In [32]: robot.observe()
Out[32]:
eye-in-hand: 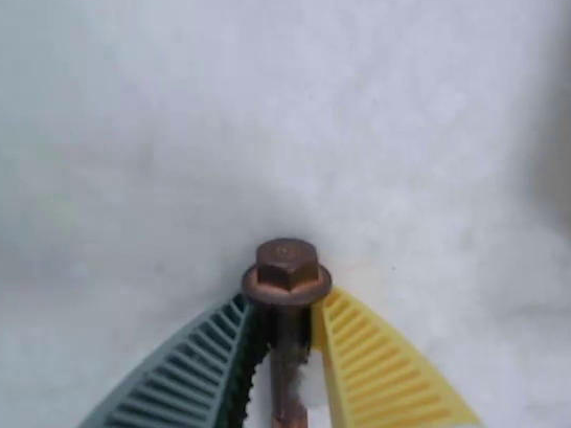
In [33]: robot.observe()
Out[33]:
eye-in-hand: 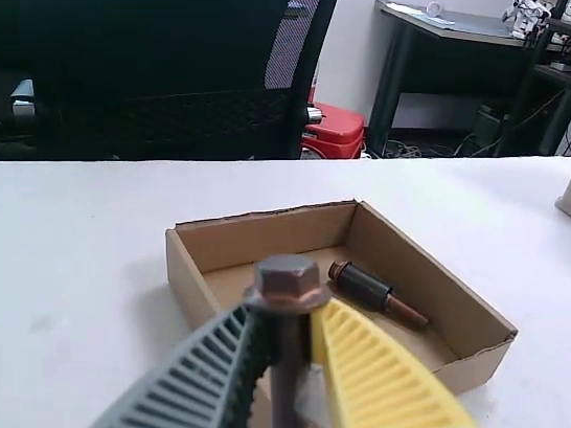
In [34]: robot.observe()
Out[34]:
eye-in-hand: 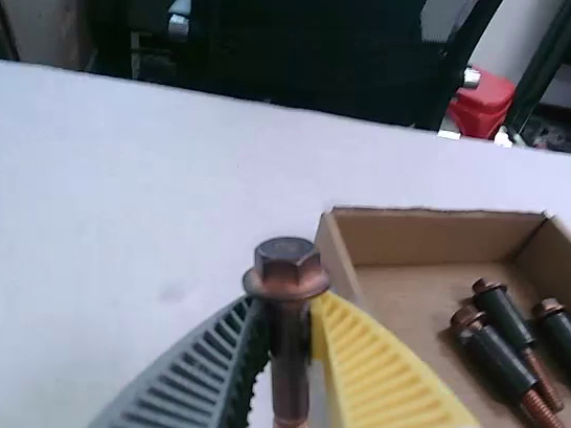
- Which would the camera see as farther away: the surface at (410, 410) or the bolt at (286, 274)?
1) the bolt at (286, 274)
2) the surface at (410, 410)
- 1
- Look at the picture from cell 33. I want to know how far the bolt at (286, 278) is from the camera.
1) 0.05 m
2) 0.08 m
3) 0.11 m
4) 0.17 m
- 3
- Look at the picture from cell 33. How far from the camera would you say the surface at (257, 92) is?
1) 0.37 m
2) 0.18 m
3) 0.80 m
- 3
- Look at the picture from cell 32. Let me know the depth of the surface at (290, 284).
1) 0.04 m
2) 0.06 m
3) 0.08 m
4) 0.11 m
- 4
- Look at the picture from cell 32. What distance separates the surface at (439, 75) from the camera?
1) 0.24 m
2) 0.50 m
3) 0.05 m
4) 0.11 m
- 4
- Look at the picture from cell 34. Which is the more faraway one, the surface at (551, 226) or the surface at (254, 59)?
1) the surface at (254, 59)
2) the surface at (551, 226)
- 1
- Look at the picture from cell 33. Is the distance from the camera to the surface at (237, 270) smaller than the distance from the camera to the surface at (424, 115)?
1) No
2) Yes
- 2
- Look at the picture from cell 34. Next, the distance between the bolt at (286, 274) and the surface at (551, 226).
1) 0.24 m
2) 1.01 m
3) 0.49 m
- 1
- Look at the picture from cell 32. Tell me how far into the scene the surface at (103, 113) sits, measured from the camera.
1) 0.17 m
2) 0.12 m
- 2
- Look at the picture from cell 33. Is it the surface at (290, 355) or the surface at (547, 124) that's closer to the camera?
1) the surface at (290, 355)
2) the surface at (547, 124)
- 1
